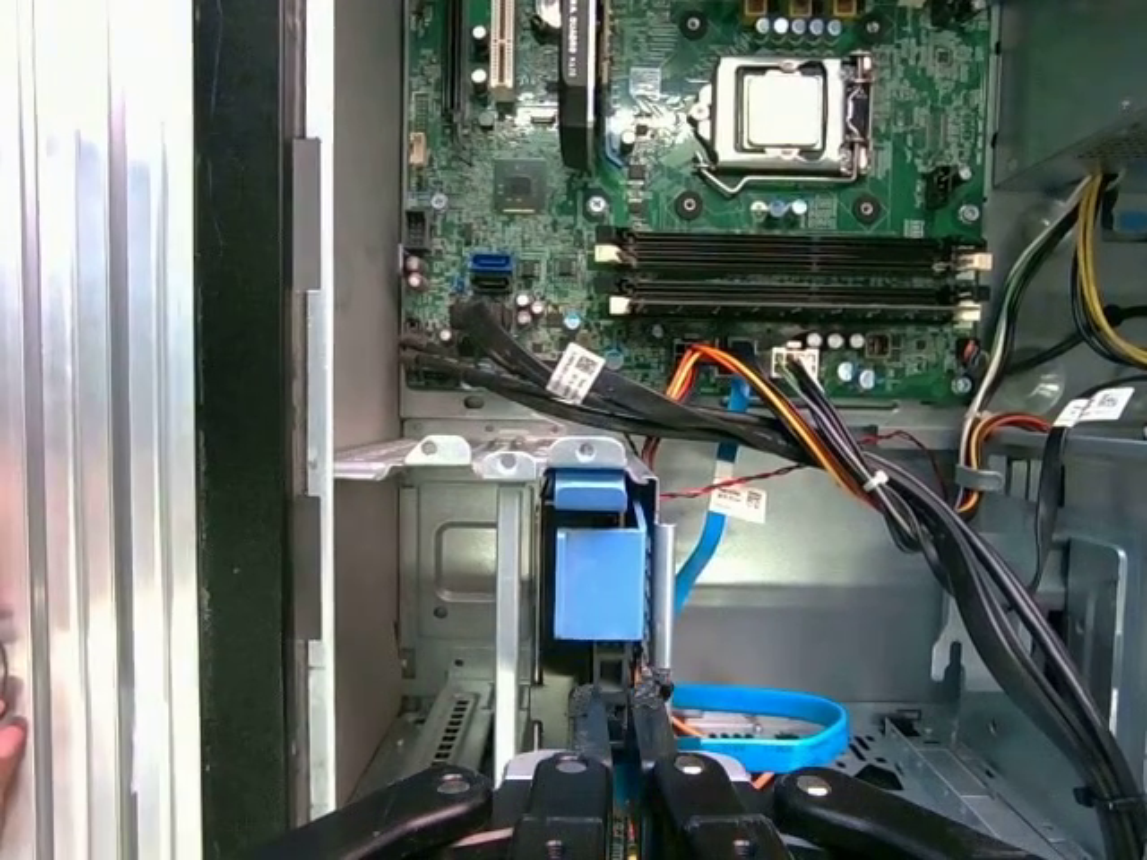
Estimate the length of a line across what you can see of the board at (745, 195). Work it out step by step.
True size: about 24.1 cm
Edges: (407, 184), (980, 203)
Apparent size = sqrt((980 - 407)^2 + (203 - 184)^2) = 573 px
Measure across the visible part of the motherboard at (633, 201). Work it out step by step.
True size: about 24.3 cm
Edges: (405, 201), (983, 201)
Apparent size = 983 - 405 = 578 px
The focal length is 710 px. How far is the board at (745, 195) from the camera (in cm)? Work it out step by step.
Distance = focal length * true size / apparent size = 710 * 24.1 / 573 = 29.9 cm
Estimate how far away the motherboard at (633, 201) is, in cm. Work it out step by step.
Distance = focal length * true size / apparent size = 710 * 24.3 / 578 = 29.8 cm
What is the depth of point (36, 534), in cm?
32.6
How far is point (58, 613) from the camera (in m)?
0.328
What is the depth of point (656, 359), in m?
0.298
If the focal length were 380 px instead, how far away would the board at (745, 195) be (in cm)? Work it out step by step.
Distance = focal length * true size / apparent size = 380 * 24.1 / 573 = 16.0 cm
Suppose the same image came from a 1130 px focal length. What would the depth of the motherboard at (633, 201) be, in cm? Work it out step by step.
Distance = focal length * true size / apparent size = 1130 * 24.3 / 578 = 47.5 cm
